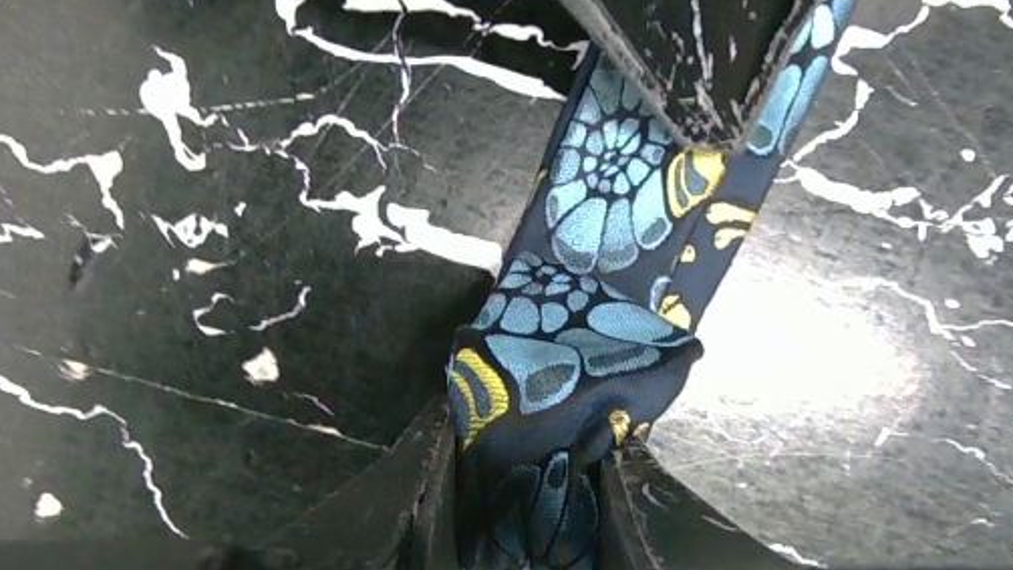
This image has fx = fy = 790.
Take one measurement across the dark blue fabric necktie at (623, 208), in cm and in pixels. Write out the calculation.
Real span ≈ 4.1 cm
Endpoints: (541, 170), (731, 259)
Span in the image = √((731 - 541)² + (259 - 170)²) = 210 px
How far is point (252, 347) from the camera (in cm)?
15.3
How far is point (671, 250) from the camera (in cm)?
15.2
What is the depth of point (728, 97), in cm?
12.9
